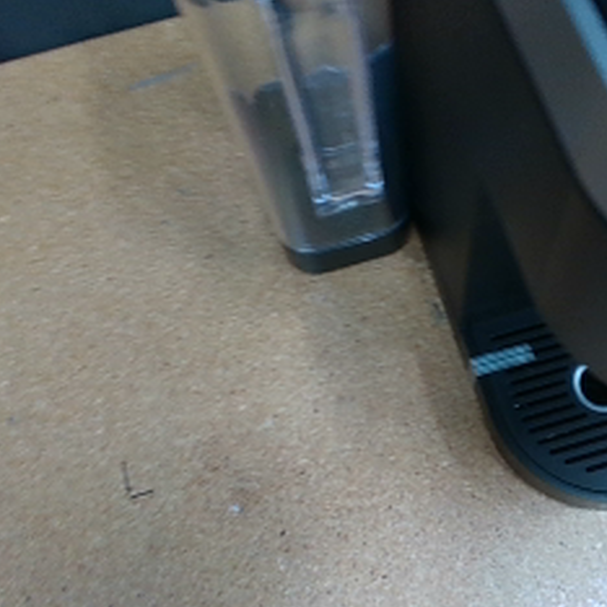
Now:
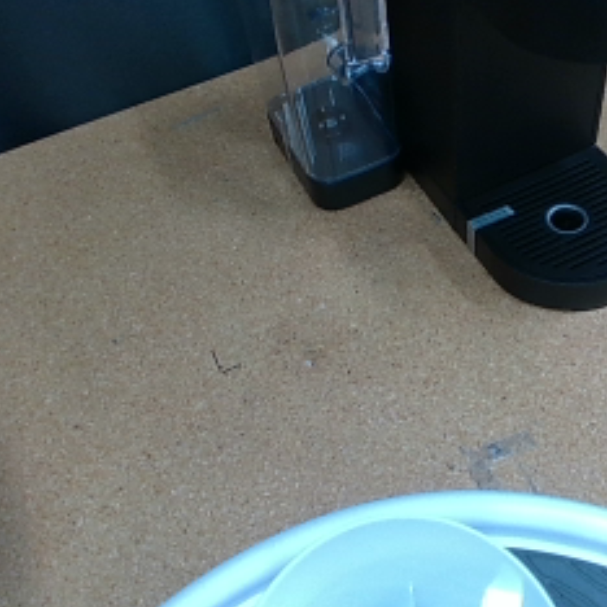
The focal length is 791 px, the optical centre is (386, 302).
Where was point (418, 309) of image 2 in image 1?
[386, 456]
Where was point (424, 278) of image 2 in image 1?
[402, 408]
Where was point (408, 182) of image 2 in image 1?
[413, 248]
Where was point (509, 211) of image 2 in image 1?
[527, 354]
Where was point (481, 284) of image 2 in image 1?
[472, 434]
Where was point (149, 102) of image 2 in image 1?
[107, 37]
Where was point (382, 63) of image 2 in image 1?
[373, 201]
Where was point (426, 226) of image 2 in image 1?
[423, 325]
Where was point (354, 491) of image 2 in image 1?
out of view
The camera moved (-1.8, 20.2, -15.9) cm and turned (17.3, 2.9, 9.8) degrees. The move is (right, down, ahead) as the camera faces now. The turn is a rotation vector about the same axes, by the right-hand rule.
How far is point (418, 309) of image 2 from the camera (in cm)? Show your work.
In image 1: (386, 456)
Lens distortion: small
Without the rotation = (386, 456) rotated by (-17.3, -2.9, -9.8) degrees = (395, 728)
Shift in y = 728 - 309 = 419 px
Pixels from centre = 728 - 302 = 426 px
Depth = (focal length * move down - pixels from centre * move ahead) / shift = (791 * 20.2 - 426 * (-15.9)) / 419 = (15978.2 - (-6773.4)) / 419 = 22751.6 / 419 = 54.3 cm
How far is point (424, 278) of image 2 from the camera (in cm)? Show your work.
In image 1: (402, 408)
Lens distortion: small
Without the rotation = (402, 408) rotated by (-17.3, -2.9, -9.8) degrees = (403, 667)
Shift in y = 667 - 278 = 389 px
Pixels from centre = 667 - 302 = 365 px
Depth = (focal length * move down - pixels from centre * move ahead) / shift = (791 * 20.2 - 365 * (-15.9)) / 389 = (15978.2 - (-5803.5)) / 389 = 21781.7 / 389 = 56.0 cm
